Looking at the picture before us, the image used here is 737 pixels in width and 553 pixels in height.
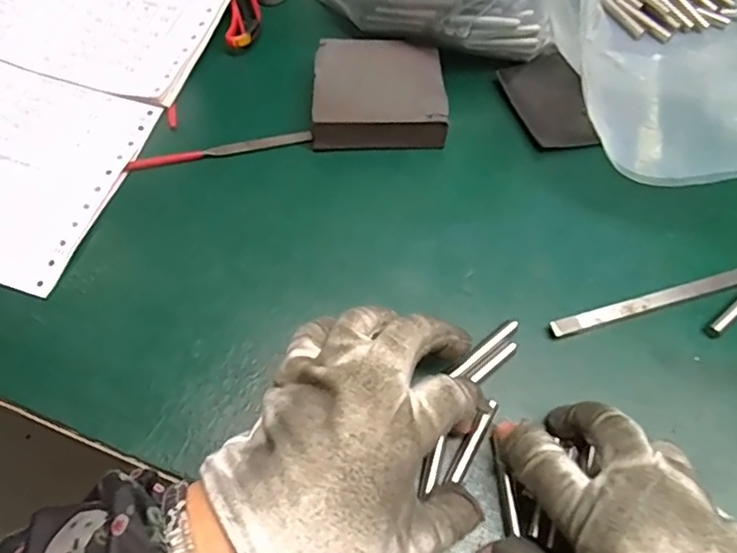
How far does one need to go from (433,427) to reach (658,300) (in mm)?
157

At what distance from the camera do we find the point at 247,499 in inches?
8.88

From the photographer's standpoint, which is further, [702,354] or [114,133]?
[114,133]

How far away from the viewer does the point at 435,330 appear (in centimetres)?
26.4

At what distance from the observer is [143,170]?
35.4 cm

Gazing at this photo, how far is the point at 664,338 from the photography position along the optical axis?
317 mm

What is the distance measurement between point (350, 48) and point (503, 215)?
14.6 cm

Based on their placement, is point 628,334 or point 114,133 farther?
point 114,133

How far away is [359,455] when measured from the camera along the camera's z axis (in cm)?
22.9

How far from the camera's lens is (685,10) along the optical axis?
43.2cm

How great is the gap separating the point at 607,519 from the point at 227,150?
28.3cm

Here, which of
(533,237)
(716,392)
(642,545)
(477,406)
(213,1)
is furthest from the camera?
(213,1)

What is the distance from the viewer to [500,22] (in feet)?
1.209

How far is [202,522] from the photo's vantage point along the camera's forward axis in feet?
0.738

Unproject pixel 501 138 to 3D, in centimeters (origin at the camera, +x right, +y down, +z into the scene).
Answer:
(8.5, -8.8, 37.7)

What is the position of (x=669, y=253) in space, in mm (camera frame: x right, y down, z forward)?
(175, -13, 344)

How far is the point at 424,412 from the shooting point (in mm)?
243

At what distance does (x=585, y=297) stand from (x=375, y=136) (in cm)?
15.6

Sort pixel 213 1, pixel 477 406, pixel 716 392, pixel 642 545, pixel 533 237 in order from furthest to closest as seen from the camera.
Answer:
pixel 213 1, pixel 533 237, pixel 716 392, pixel 477 406, pixel 642 545

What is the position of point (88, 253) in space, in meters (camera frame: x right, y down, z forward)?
(-0.155, -0.012, 0.327)

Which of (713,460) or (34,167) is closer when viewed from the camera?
(713,460)

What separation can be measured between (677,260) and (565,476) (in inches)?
6.70

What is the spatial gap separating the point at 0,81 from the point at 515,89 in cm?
33.4
